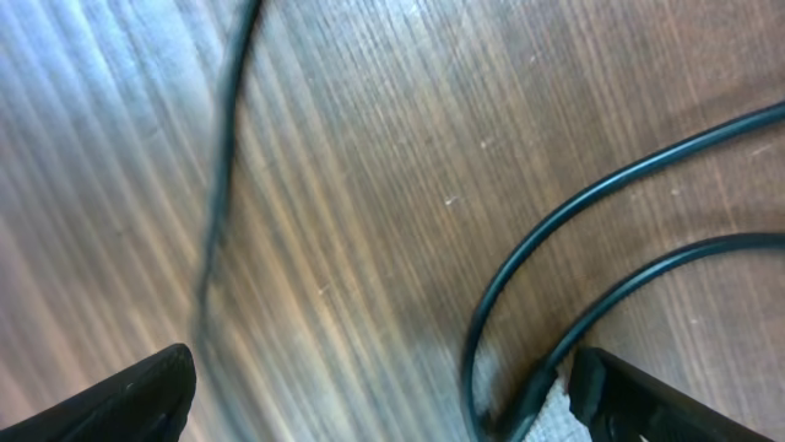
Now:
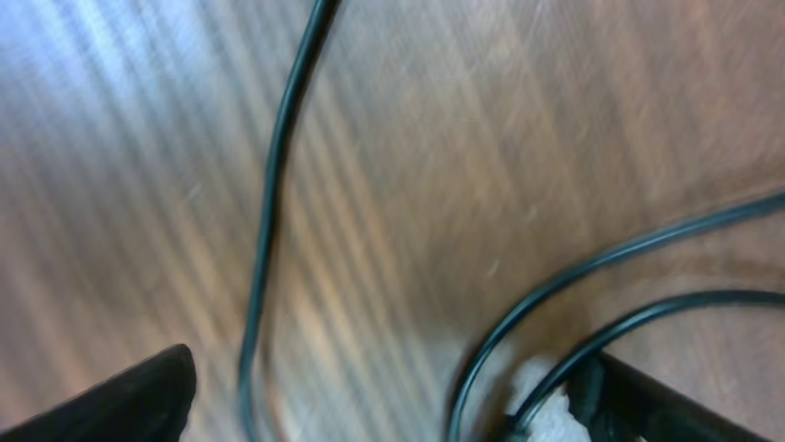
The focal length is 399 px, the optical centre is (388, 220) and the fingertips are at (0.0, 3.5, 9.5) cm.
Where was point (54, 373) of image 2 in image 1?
[54, 366]
